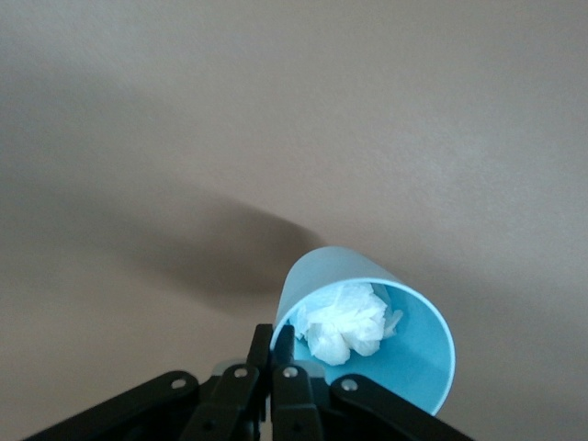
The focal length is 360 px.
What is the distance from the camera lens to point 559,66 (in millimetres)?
237

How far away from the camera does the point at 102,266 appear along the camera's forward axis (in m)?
0.242

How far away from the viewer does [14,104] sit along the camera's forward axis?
0.701 ft

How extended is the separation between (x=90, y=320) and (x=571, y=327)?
1.224 ft

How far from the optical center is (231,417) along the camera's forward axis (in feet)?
0.300

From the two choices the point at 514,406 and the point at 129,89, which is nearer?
the point at 129,89

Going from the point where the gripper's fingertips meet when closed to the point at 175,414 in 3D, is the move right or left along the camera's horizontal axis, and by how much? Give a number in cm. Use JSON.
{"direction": "left", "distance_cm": 2.6}

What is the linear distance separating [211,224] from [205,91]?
86 mm

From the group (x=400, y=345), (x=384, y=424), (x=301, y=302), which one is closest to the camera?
(x=384, y=424)

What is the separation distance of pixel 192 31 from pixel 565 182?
27.6 centimetres

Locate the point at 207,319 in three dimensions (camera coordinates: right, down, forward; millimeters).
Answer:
(-65, 69, 258)

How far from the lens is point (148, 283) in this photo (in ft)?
0.812

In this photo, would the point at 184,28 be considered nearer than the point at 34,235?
Yes

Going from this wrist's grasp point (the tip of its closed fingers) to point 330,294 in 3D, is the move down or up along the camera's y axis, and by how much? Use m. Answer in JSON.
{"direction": "up", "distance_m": 0.027}

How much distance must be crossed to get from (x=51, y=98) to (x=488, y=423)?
0.410 m

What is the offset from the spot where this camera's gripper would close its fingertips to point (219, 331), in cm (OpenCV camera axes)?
(-4.7, 1.6, 9.7)

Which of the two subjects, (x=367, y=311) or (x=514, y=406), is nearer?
(x=367, y=311)

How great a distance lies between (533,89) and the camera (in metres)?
0.239

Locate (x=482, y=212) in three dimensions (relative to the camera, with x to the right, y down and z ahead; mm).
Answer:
(135, -9, 257)

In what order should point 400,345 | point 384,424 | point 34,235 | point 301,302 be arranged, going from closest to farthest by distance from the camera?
1. point 384,424
2. point 301,302
3. point 400,345
4. point 34,235

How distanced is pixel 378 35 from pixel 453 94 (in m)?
0.063

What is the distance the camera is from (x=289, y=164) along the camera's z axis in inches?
9.33

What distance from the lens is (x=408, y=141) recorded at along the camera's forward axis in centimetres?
24.0

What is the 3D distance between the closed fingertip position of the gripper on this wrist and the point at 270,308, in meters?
0.097

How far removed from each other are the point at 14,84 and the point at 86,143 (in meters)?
0.050

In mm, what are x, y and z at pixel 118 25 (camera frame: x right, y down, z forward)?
(-105, -118, 209)

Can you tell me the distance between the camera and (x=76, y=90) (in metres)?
0.215
